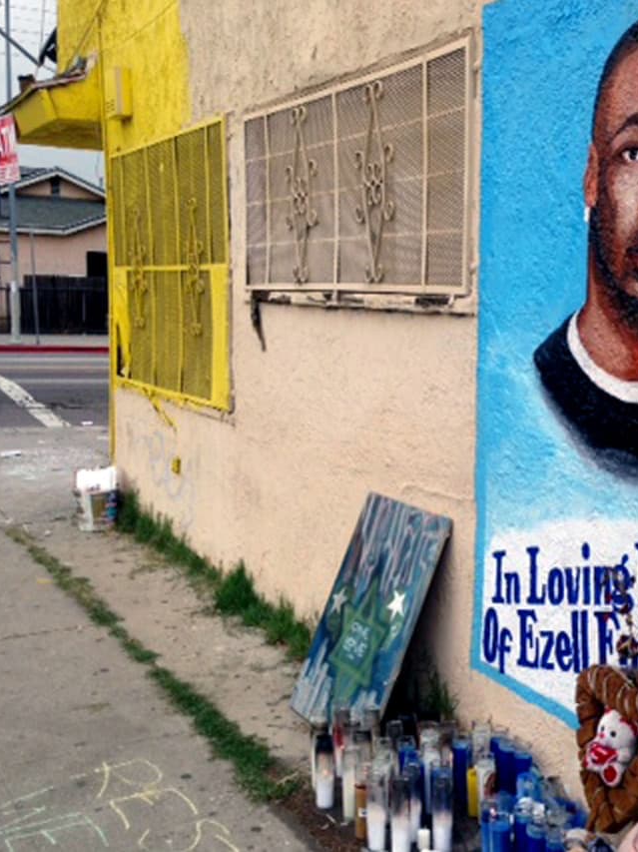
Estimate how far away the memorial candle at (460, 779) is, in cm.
400.8
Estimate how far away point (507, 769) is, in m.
3.861
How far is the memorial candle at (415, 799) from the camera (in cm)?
377.7
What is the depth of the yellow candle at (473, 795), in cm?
394.7
